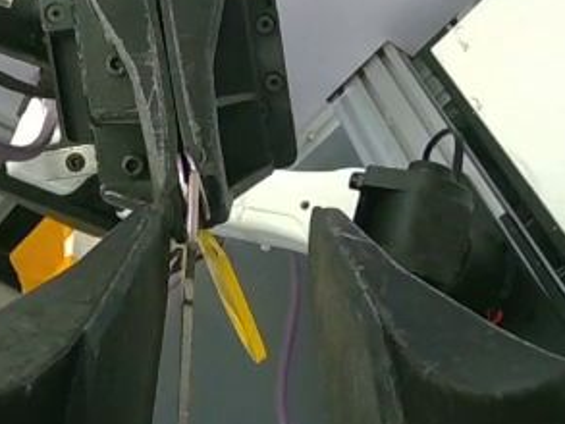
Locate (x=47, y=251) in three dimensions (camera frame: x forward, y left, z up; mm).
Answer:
(1002, 311, -51)

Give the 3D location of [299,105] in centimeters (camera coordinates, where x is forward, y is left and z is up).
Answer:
(82.5, -1.8, 11.8)

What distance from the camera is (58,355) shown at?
7.6 cm

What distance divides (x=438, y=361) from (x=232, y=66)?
0.523 feet

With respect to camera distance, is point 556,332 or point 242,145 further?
point 556,332

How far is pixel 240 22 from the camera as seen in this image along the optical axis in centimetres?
22.1

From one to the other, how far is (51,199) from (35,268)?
460 mm

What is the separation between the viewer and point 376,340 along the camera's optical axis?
87 mm

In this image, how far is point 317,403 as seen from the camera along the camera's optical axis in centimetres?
10.5

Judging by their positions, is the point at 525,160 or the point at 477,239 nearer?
the point at 477,239

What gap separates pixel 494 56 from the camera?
678 mm

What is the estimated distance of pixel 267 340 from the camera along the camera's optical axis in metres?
0.755

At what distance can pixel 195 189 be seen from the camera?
15.6cm

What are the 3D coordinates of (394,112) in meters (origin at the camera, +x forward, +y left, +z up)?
(0.743, -0.109, 0.098)

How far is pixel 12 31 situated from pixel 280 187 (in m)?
0.271

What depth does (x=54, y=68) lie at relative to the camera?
0.230 metres

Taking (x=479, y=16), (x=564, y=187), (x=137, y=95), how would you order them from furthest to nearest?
(x=479, y=16)
(x=564, y=187)
(x=137, y=95)

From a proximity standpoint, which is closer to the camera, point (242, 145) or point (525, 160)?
point (242, 145)

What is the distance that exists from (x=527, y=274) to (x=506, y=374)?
0.562m

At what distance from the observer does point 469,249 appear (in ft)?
1.734

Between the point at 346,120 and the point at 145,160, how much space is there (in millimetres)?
586

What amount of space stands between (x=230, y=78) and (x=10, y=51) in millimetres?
128

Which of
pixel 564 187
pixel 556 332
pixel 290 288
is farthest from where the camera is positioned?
pixel 290 288
